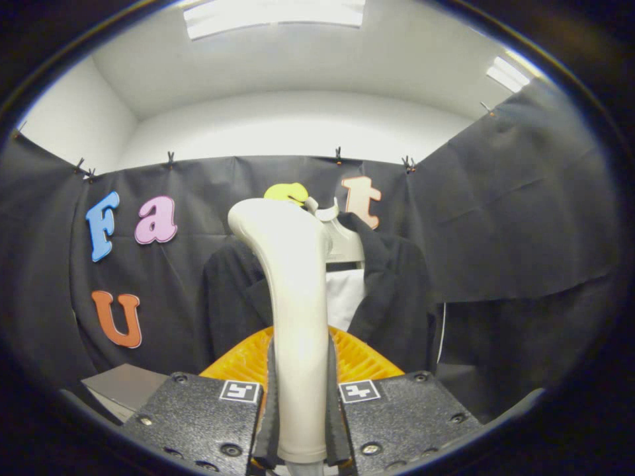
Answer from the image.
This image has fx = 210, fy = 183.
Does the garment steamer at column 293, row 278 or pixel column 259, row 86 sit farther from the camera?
Pixel column 259, row 86 lies farther out.

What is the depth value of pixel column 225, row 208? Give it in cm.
Maybe 76 cm.

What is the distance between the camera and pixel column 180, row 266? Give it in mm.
It's about 665 mm away.

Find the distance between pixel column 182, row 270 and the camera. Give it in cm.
Depth: 66 cm.

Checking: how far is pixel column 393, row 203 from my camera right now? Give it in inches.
Close to 38 in.

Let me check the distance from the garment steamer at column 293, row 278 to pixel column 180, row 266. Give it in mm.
They're about 741 mm apart.

